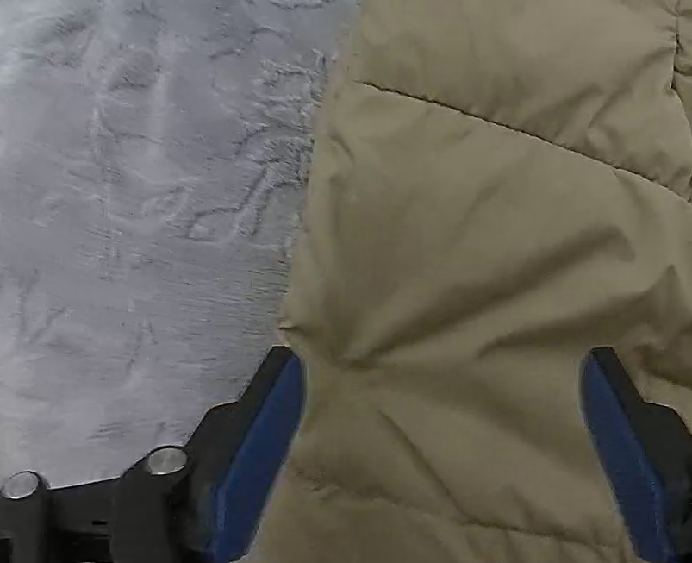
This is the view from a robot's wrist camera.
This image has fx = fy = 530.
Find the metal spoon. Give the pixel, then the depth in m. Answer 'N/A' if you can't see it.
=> N/A
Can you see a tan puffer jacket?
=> Yes
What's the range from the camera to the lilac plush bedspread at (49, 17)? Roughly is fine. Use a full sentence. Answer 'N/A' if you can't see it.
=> From where the picture was taken, the lilac plush bedspread at (49, 17) is about 0.19 meters away.
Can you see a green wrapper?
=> No
